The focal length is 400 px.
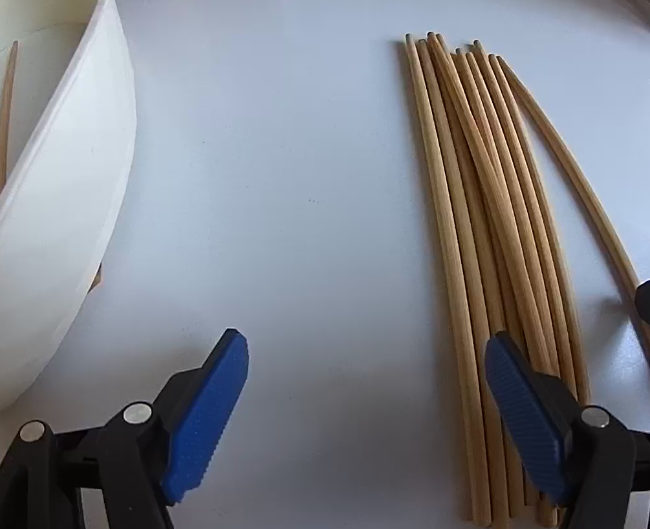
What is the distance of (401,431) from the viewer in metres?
0.134

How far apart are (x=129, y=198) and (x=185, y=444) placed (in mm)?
134

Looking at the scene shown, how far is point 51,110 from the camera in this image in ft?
0.292

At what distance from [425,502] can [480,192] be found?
0.418 ft

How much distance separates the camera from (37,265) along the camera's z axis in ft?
0.336

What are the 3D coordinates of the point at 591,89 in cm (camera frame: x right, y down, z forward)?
(15.8, -10.4, 18.1)

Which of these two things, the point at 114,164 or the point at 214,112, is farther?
the point at 214,112

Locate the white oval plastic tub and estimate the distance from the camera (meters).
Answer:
(65,201), 0.109 meters

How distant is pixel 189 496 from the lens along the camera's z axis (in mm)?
130

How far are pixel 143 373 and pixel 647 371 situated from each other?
21.7cm

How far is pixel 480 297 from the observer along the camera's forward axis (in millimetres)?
143

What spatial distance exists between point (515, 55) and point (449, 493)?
22.9 centimetres

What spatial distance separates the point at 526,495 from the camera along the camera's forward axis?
0.119 meters

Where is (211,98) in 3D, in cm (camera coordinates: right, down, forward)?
(-6.1, -8.5, 18.8)

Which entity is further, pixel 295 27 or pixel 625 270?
pixel 295 27

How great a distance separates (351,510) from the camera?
0.126 meters

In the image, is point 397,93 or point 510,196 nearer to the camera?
point 510,196

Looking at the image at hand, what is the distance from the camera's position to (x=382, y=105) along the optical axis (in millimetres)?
180

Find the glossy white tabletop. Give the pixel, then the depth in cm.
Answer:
(271, 188), 16.9 cm
